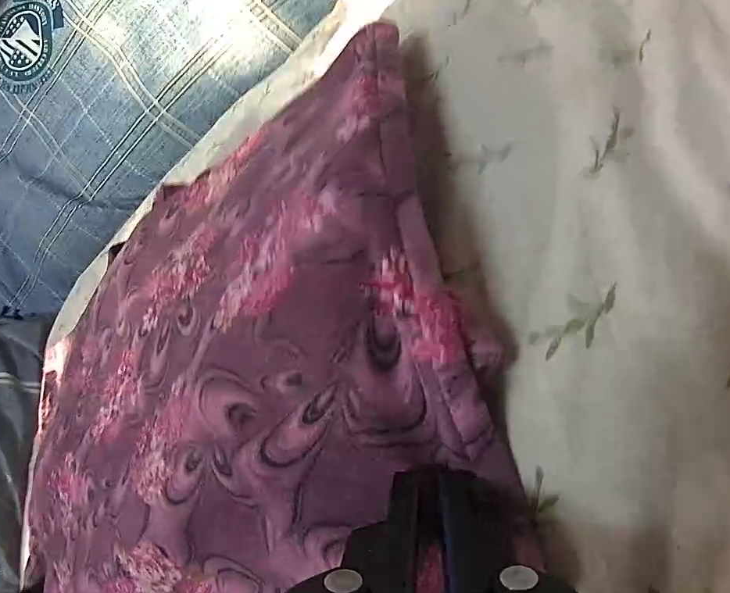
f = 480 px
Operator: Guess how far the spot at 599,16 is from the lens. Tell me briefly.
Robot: 15.9 cm or so.
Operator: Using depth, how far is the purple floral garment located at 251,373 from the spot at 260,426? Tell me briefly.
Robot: roughly 1.9 cm
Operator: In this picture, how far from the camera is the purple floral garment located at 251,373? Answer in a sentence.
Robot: The purple floral garment located at 251,373 sits about 15.4 cm away.
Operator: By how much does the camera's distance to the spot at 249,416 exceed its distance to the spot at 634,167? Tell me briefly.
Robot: 2.3 cm more distance.
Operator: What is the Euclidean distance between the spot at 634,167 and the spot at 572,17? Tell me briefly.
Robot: Somewhere around 9.5 cm.
